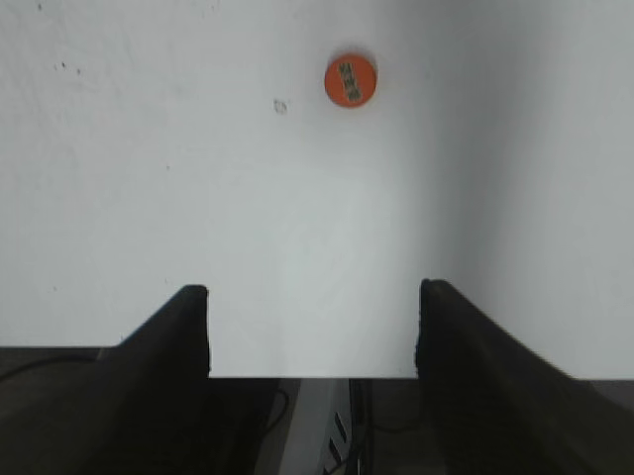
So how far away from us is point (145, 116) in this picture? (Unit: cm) About 29.1 cm from the camera.
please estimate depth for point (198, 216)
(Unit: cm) 30.5 cm, roughly.
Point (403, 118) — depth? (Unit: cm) It's about 27.5 cm away.
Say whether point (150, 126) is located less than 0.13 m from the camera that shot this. no
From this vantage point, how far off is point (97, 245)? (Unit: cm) Point (97, 245) sits about 31.8 cm away.
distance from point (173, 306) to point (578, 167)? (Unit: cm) About 24.7 cm, straight-line.
